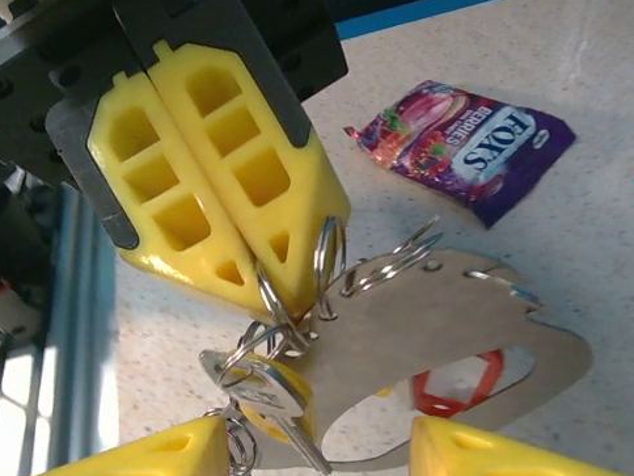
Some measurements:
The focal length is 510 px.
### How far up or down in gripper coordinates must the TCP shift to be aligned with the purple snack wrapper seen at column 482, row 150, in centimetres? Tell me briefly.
It's 3.7 centimetres down in the gripper's frame.

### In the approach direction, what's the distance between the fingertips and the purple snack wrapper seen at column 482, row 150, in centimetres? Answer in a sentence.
Depth-wise, along the approach, the purple snack wrapper seen at column 482, row 150 lies in front of the fingers by 34.2 centimetres.

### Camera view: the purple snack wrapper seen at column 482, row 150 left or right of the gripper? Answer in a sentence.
From the hand's current position, the purple snack wrapper seen at column 482, row 150 is to the right.

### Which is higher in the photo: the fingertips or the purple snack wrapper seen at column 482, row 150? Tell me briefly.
In the photo, the purple snack wrapper seen at column 482, row 150 appears higher than the fingertips.

